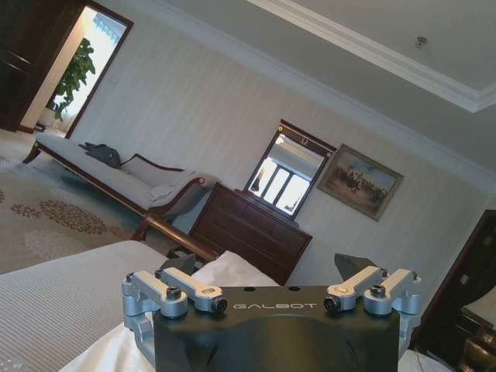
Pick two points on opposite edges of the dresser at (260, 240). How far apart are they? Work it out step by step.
True size ≈ 113.1 cm
Opposite edges: (203, 207), (296, 261)
Size in the image = √((296 - 203)² + (261 - 207)²) = 108 px
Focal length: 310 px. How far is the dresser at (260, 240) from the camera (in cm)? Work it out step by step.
Distance = focal length × true size / size in the image = 310 × 113.1 / 108 = 324.6 cm
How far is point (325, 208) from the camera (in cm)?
360.8
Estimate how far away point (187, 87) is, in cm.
381.6
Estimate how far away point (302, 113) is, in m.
3.68
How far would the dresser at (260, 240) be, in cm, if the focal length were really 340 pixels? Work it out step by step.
Distance = focal length × true size / size in the image = 340 × 113.1 / 108 = 356.1 cm
